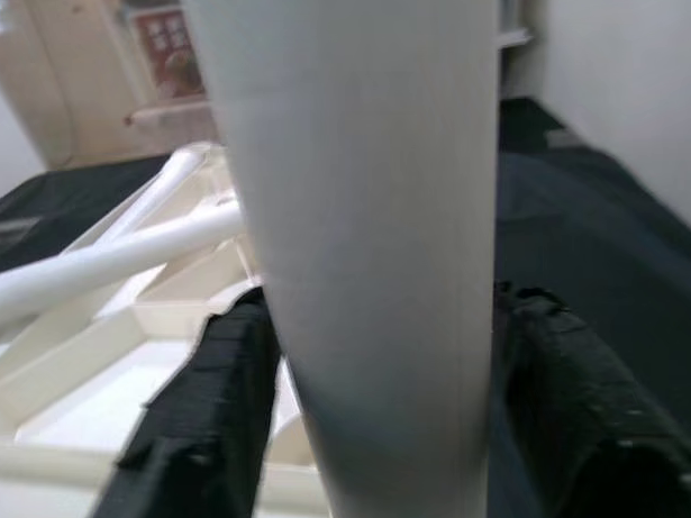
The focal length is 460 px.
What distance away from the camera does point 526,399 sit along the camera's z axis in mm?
74

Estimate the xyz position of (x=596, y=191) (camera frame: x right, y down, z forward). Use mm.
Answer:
(237, -64, 431)

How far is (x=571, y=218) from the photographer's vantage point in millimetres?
398

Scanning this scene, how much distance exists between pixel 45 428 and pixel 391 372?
0.954ft

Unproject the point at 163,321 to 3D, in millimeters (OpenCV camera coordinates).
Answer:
(-135, 47, 340)

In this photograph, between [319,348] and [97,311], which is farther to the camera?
[97,311]

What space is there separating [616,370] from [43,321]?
0.390 metres

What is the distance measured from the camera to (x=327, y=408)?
0.077 metres

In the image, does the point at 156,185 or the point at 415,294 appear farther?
the point at 156,185

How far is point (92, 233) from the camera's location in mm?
424

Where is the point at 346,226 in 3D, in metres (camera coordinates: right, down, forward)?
(0.000, -0.004, 0.060)

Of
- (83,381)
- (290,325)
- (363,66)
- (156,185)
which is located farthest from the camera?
(156,185)

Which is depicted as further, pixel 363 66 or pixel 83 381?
pixel 83 381

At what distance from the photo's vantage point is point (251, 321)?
80mm

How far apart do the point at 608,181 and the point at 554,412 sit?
17.81 inches

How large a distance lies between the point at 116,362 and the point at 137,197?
0.235m

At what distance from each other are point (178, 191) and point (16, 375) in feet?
0.839

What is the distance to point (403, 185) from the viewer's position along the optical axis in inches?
2.29

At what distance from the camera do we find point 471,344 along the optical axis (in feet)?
0.241

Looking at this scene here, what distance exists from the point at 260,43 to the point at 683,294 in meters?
0.340

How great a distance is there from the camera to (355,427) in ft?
0.252

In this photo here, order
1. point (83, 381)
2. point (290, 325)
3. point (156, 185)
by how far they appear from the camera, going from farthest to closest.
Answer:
point (156, 185)
point (83, 381)
point (290, 325)

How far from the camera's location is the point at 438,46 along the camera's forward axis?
0.054 metres
